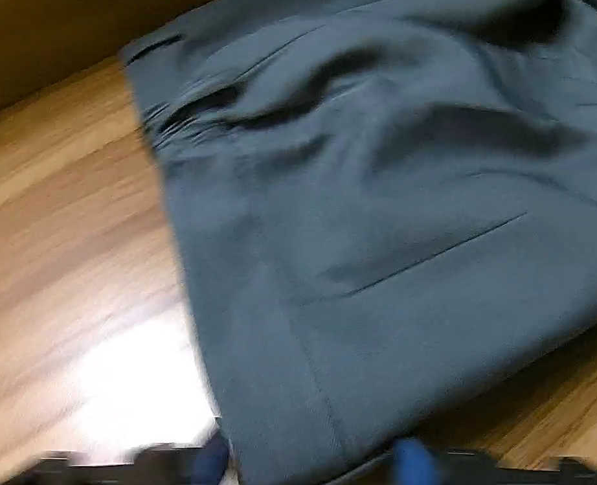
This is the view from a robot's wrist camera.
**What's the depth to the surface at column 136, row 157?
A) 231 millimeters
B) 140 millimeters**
A

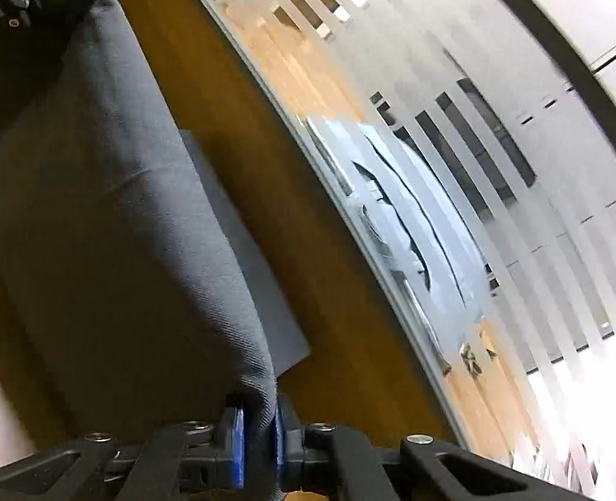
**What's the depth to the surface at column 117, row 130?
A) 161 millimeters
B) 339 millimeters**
A

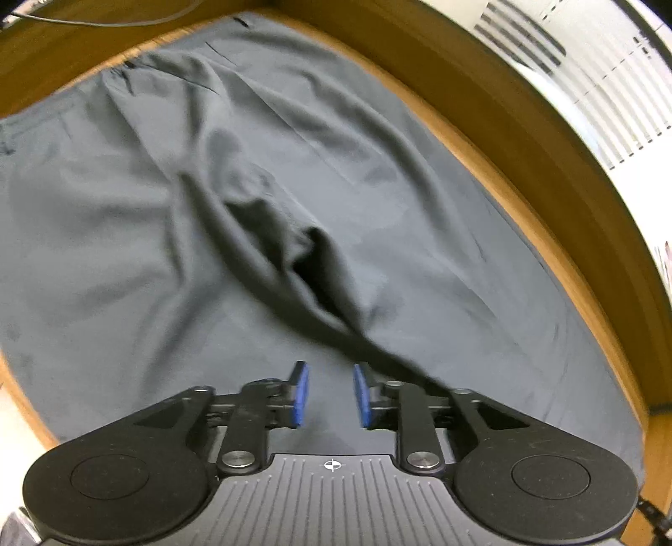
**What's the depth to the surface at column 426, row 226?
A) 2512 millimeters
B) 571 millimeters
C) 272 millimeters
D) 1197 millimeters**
C

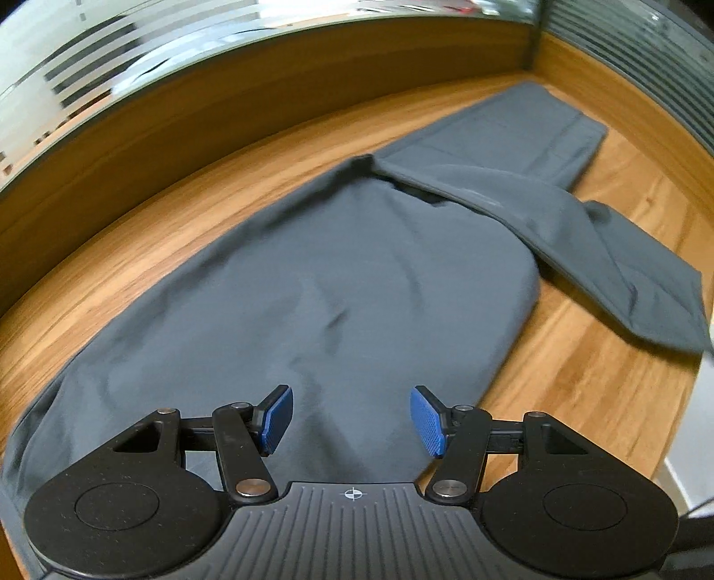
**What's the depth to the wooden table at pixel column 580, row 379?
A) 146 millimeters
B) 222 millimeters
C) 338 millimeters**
B

